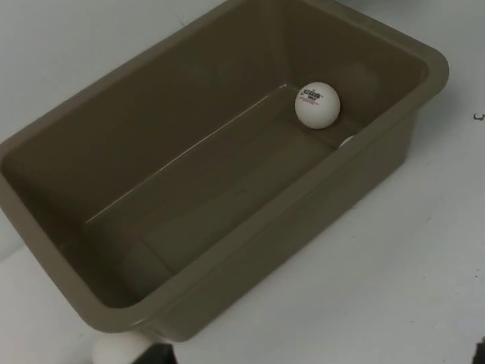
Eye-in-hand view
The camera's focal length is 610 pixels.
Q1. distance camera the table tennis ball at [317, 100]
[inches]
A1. I'd estimate 21.3 in.

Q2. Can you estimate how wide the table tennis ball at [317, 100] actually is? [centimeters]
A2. Close to 4.1 cm.

